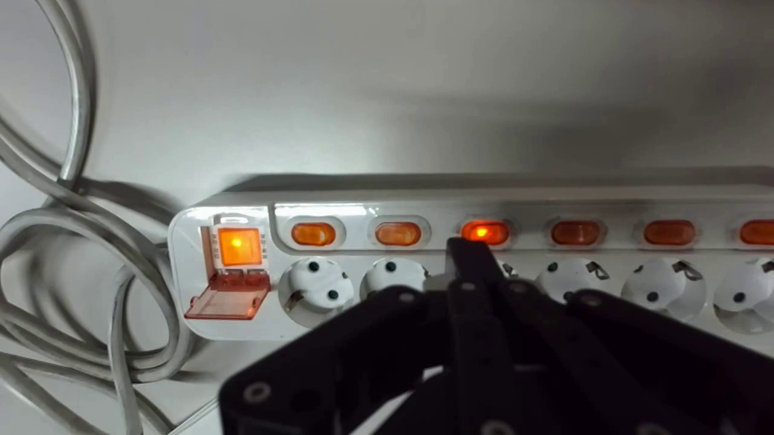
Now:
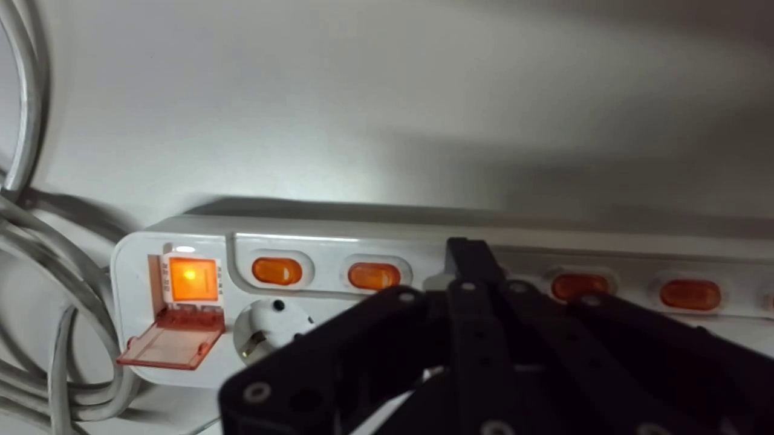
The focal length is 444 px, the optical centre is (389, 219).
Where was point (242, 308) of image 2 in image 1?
[284, 269]
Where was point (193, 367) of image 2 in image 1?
[250, 317]
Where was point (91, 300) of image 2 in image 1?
[150, 271]
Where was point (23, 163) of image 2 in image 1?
[76, 155]
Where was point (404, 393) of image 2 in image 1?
on the gripper
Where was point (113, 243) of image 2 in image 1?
[162, 221]
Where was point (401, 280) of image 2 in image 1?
[422, 235]
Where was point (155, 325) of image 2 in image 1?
[209, 288]
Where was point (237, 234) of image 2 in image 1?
[276, 204]
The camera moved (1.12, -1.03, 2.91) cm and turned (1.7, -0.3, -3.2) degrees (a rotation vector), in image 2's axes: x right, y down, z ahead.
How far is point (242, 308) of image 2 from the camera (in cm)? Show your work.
Same point in image 1: (284, 269)
Lens distortion: small
Corrected for the turn = (284, 269) rotated by (-1.7, 0.3, 3.2) degrees = (283, 276)
Shift in x = 283 - 242 = 41 px
Pixels from centre = 283 - 389 = -106 px
Depth = (focal length × move right - pixels from centre × move ahead) / shift = (444 × 1.12 - (-106) × 2.91) / 41 = (497.28 - (-308.46)) / 41 = 805.74 / 41 = 19.7 cm
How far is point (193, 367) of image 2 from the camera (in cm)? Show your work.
Same point in image 1: (250, 317)
Lens distortion: small
Corrected for the turn = (250, 317) rotated by (-1.7, 0.3, 3.2) degrees = (246, 323)
Shift in x = 246 - 193 = 53 px
Pixels from centre = 246 - 389 = -143 px
Depth = (focal length × move right - pixels from centre × move ahead) / shift = (444 × 1.12 - (-143) × 2.91) / 53 = (497.28 - (-416.13)) / 53 = 913.41 / 53 = 17.2 cm
